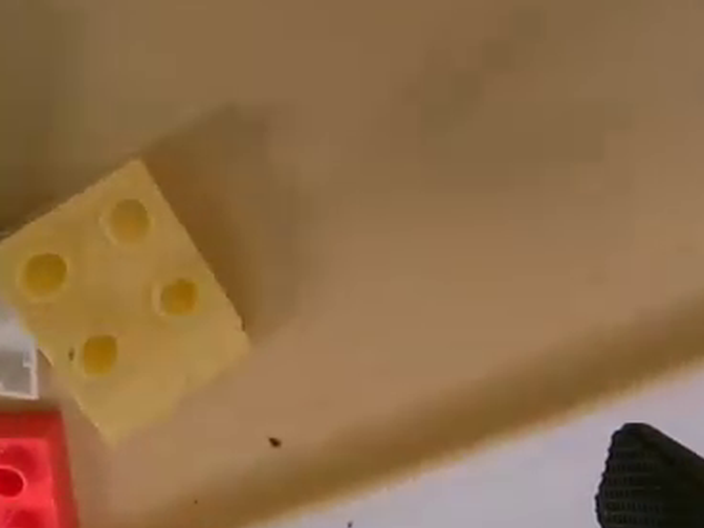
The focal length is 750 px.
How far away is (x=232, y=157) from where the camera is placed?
146 millimetres

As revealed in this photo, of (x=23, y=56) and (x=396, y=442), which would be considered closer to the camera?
(x=23, y=56)

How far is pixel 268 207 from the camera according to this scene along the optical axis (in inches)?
5.91

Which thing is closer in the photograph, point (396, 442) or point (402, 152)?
point (402, 152)

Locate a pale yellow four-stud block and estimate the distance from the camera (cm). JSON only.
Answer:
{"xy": [121, 293], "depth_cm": 13.0}

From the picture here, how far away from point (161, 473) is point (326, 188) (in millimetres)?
77

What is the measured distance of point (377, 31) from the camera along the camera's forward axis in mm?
138

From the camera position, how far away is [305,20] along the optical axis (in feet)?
0.45

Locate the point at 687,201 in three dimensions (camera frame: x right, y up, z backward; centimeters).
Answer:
(6.5, 1.2, -15.0)

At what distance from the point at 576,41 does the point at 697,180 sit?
36 mm

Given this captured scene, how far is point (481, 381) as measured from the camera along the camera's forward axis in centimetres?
16.4

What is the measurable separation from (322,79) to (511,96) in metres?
0.04

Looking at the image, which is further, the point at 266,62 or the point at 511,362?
the point at 511,362

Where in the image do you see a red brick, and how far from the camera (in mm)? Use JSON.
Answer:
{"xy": [20, 483], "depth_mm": 163}

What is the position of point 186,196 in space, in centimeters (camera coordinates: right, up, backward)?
(-3.4, 1.4, -14.9)

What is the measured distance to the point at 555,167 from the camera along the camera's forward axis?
0.15 m

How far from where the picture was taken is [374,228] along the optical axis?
15.2cm

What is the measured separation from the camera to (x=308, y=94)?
0.14m

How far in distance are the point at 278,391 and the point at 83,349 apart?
0.05 metres
